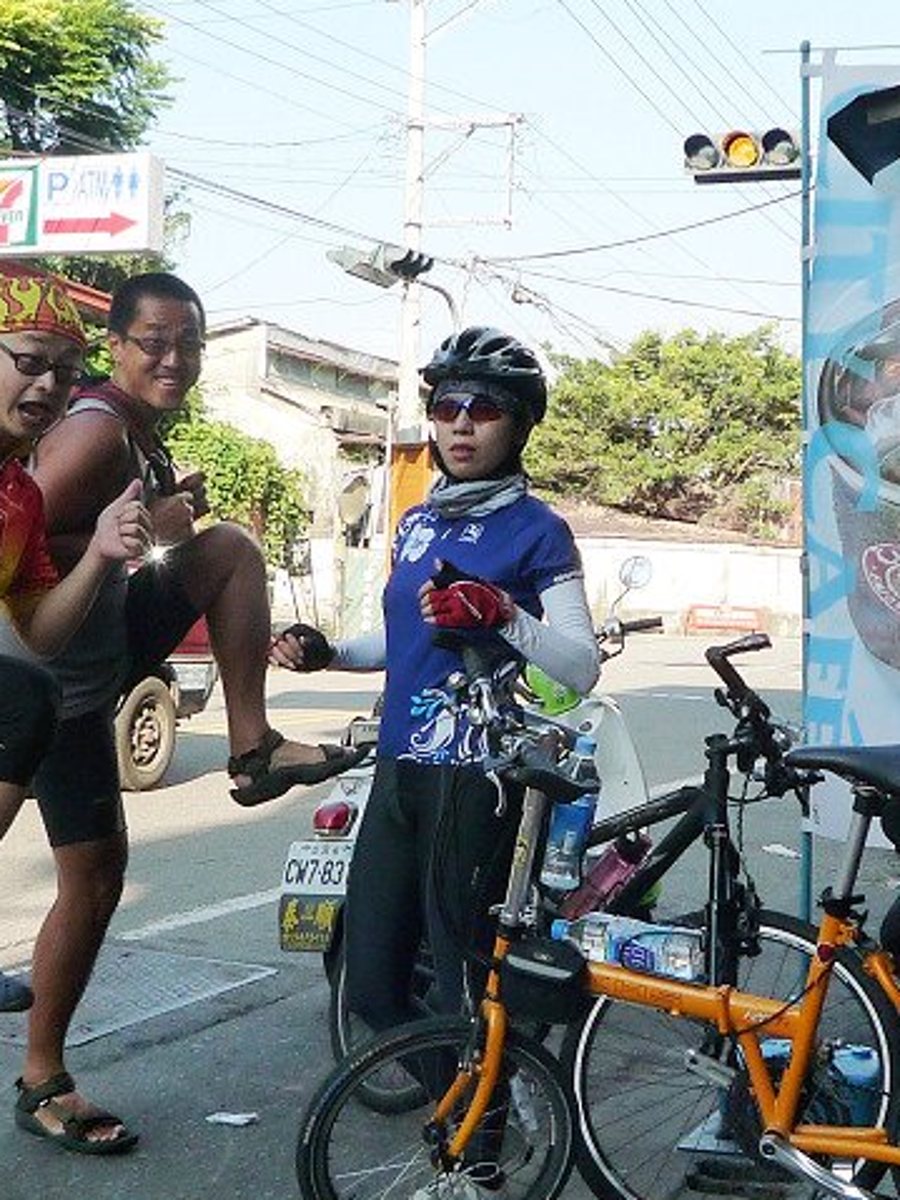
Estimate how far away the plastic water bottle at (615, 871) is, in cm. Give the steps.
Opposite edges: (566, 897), (656, 897)
Real size ~ 24.5 cm
Apparent size = 656 - 566 = 90 px
Focal length ~ 2110 px
Depth = focal length * real size / apparent size = 2110 * 24.5 / 90 = 574.4 cm
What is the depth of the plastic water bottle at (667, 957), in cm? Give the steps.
Opposite edges: (619, 947), (705, 958)
Real size ~ 18.5 cm
Apparent size = sqrt((705 - 619)**2 + (958 - 947)**2) = 87 px
Depth = focal length * real size / apparent size = 2110 * 18.5 / 87 = 448.7 cm
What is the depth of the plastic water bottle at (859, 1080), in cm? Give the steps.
Opposite edges: (856, 1044), (856, 1126)
Real size ~ 17.2 cm
Apparent size = 1126 - 1044 = 82 px
Depth = focal length * real size / apparent size = 2110 * 17.2 / 82 = 442.6 cm
